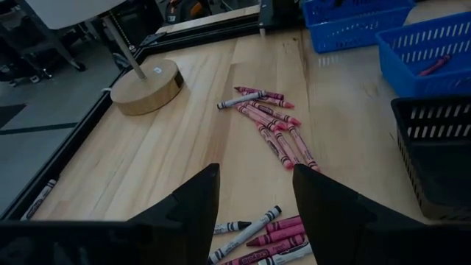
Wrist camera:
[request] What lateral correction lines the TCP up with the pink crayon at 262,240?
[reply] 0.5 inches right
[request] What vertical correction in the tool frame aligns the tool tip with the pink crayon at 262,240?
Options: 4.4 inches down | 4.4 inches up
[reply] 4.4 inches down
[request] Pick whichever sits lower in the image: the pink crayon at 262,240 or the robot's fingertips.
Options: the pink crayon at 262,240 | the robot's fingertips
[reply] the pink crayon at 262,240
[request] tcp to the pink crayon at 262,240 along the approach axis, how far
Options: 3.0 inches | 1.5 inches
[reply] 3.0 inches
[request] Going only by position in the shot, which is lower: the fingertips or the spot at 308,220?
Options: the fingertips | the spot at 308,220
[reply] the spot at 308,220
